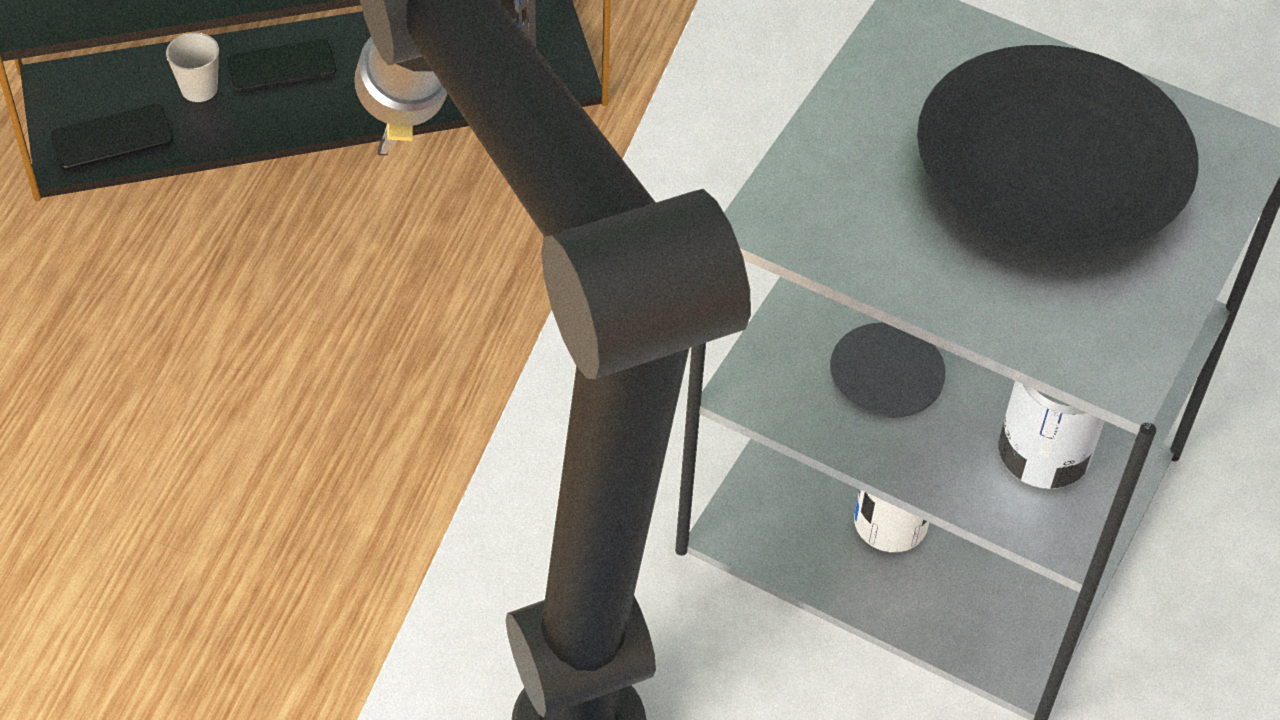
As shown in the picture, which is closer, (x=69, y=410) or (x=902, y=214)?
(x=902, y=214)

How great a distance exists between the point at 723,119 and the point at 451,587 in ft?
2.03

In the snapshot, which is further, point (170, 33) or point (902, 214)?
point (170, 33)

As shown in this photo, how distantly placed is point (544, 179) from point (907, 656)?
75.3 centimetres

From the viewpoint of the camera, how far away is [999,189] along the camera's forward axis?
1.65 metres

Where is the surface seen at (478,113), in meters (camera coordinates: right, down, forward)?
(-0.103, -0.157, 1.409)

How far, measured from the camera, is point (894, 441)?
1.78 meters

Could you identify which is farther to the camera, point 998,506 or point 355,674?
point 355,674

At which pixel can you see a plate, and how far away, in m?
[1058,149], 1.680 m

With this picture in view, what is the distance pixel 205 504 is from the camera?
279.0 cm

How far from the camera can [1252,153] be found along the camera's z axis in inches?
66.49

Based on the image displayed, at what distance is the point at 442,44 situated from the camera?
1479 mm

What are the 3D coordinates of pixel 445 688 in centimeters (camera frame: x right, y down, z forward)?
(-16.5, 27.9, 188.3)

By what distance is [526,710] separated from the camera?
183.3 cm

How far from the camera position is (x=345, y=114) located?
3.18 metres

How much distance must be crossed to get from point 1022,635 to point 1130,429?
0.42 m

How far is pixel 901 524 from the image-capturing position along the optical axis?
6.309 feet

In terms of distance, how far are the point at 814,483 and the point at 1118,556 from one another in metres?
0.28
